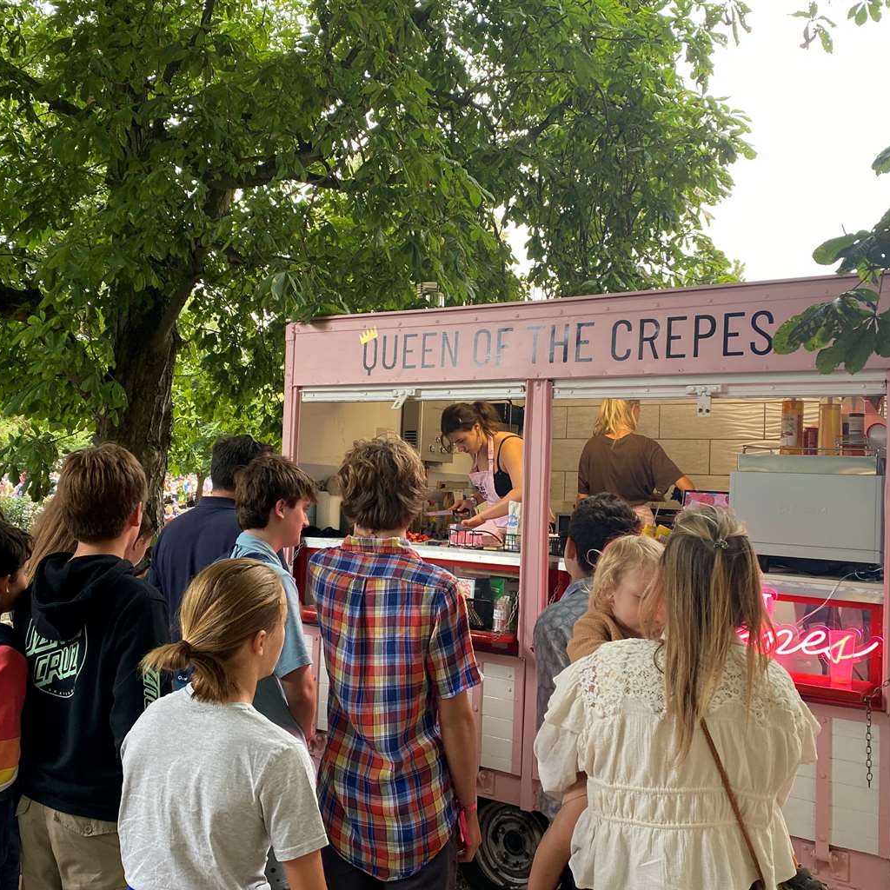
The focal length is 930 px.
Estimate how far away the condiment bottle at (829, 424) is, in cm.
480.1
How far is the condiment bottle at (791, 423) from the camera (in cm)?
488.3
